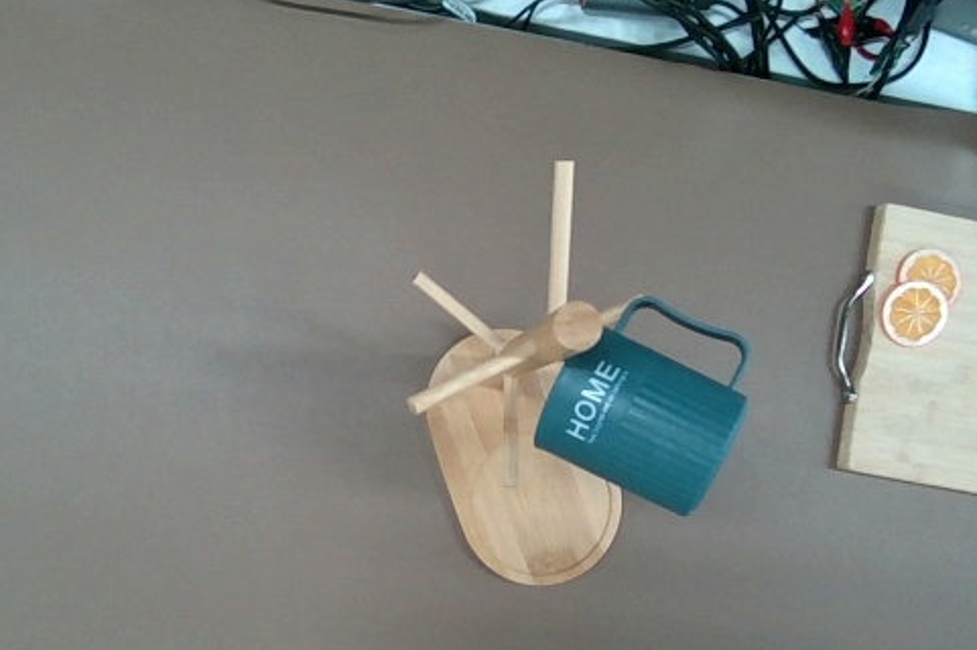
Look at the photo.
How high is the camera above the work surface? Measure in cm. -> 66.0 cm
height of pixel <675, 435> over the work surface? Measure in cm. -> 26.0 cm
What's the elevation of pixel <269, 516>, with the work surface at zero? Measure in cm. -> 0.0 cm
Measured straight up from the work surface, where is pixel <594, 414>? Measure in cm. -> 24.5 cm
